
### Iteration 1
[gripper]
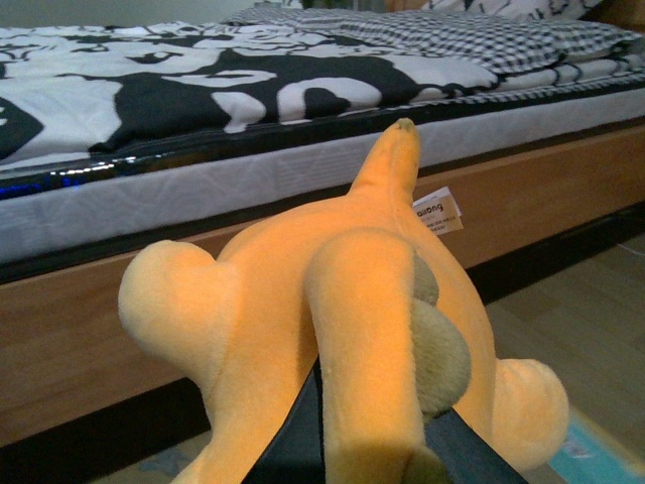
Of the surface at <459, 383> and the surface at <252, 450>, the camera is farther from the surface at <252, 450>.
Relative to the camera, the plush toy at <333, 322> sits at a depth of 0.07 metres.
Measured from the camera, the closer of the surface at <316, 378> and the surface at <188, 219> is the surface at <316, 378>.

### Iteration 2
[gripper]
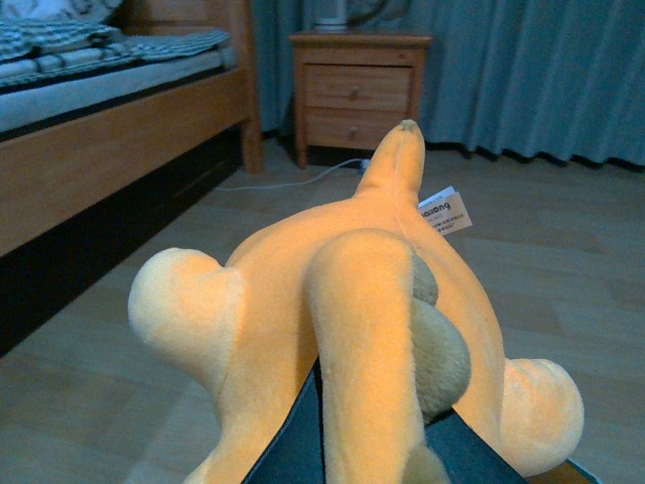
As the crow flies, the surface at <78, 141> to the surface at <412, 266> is 0.92 metres.

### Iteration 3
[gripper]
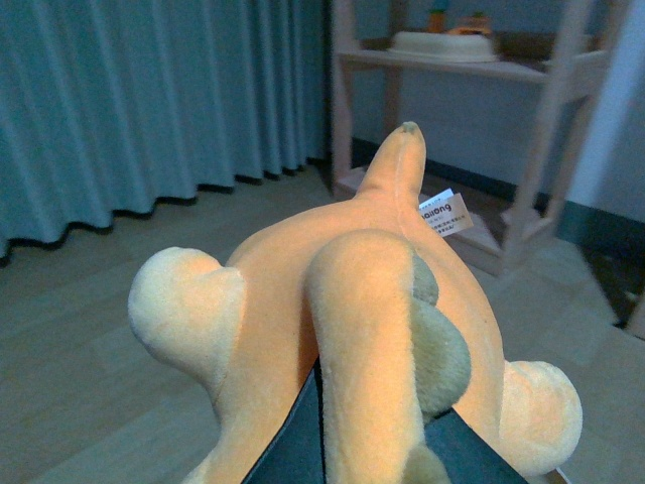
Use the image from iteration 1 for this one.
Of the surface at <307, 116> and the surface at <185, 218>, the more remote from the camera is the surface at <307, 116>.

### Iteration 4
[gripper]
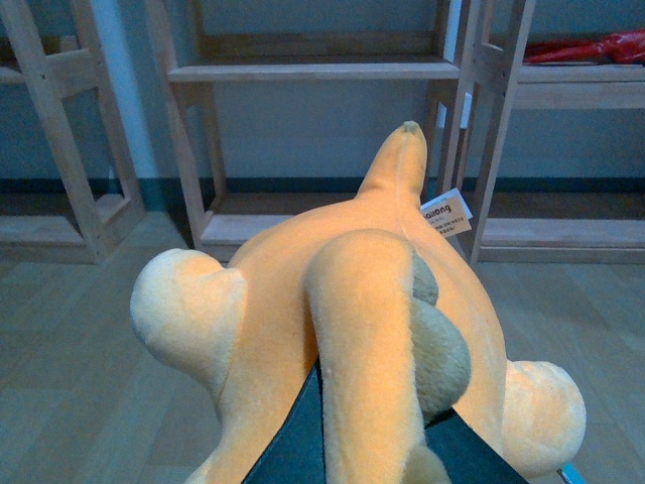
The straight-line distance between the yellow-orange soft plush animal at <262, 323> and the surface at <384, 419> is 0.07 metres.
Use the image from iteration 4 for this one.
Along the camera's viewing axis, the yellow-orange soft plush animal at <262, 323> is 0.13 metres out.

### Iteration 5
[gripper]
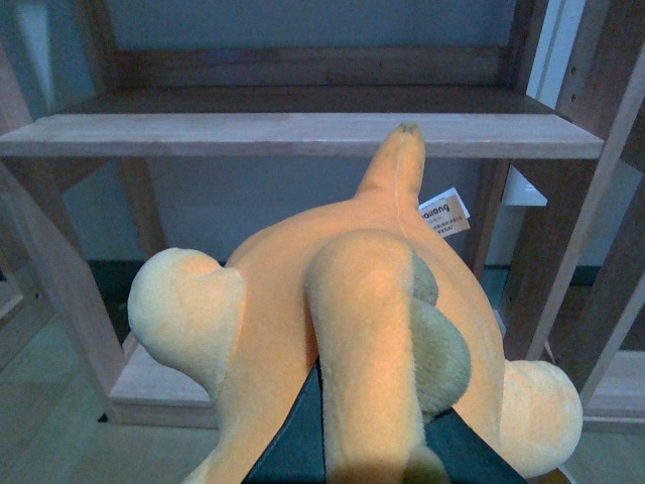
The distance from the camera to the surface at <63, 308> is 0.57 metres.
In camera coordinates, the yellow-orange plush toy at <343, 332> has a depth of 0.07 metres.
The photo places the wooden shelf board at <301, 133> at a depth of 0.44 metres.
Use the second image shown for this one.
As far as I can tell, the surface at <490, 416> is 0.12 metres from the camera.
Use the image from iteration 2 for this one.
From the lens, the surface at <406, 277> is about 0.07 metres away.
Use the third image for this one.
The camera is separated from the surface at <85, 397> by 0.73 metres.
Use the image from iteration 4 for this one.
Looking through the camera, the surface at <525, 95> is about 0.87 metres away.
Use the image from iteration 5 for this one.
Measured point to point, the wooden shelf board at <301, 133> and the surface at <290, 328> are 0.36 metres apart.
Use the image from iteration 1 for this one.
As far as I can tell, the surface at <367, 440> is 0.06 metres from the camera.
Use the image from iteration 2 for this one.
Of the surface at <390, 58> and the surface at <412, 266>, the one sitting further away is the surface at <390, 58>.
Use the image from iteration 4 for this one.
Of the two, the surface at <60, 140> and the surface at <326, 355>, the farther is the surface at <60, 140>.
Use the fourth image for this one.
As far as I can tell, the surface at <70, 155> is 1.00 metres from the camera.
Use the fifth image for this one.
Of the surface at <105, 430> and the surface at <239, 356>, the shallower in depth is the surface at <239, 356>.
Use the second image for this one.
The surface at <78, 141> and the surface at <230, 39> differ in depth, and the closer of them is the surface at <78, 141>.
